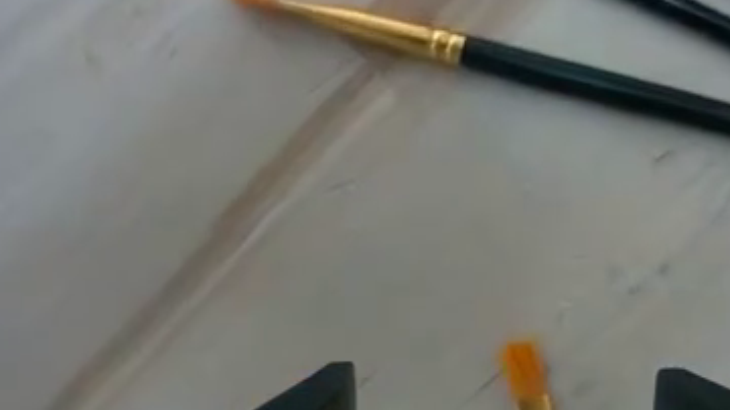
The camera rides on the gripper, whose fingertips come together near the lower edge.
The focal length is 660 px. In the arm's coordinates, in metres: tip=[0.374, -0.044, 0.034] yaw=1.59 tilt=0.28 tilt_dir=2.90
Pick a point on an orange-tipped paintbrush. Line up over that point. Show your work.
Orange-tipped paintbrush: pixel (520, 356)
Where the gripper would land: (490, 364)
Gap right in the image ≈ 0.006 m
Gap up in the image ≈ 0.002 m
Image right, in the arm's axes = (cos(yaw), sin(yaw)) = (cos(1.59), sin(1.59)) = (-0.019, 1.000)
Image up, in the arm's axes = (-sin(yaw), cos(yaw)) = (-1.000, -0.019)
Move = gap right * image right + gap up * image up = 0.006 * (-0.019, 1.000) + 0.002 * (-1.000, -0.019) = (-0.002, 0.006) m
New position = tip + move = (0.374, -0.044) + (-0.002, 0.006) = (0.372, -0.038) m
Distance to move = sqrt((-0.002)^2 + 0.006^2) = 0.006 m
Lined up before moving (within 0.02 m)? 0.006 < 0.02, so yes
